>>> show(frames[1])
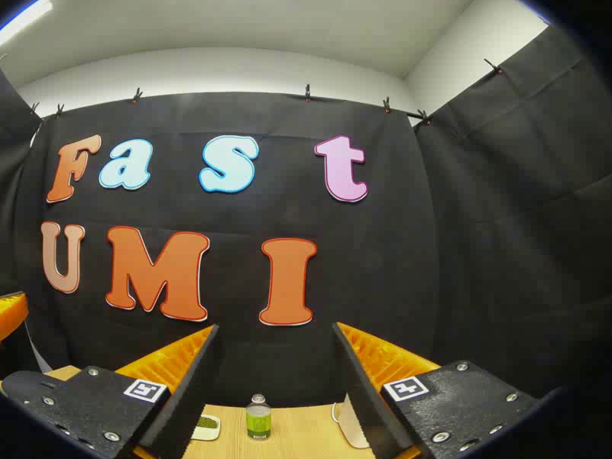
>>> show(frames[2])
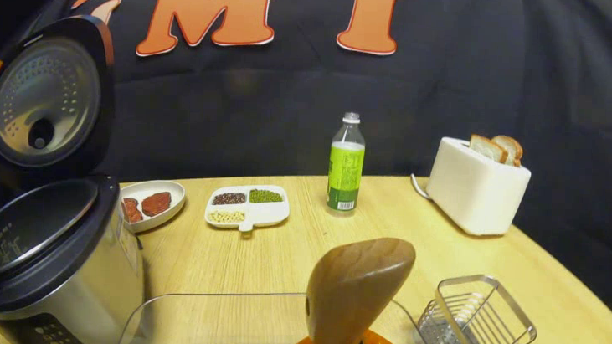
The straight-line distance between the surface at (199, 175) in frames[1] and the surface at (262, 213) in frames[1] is 10.2 inches.
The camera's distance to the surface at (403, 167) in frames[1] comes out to 38.7 inches.
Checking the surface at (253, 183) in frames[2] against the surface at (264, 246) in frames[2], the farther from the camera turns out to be the surface at (253, 183) in frames[2].
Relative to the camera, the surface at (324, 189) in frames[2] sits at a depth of 24.7 inches.
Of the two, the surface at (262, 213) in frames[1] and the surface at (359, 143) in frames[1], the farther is the surface at (359, 143) in frames[1].
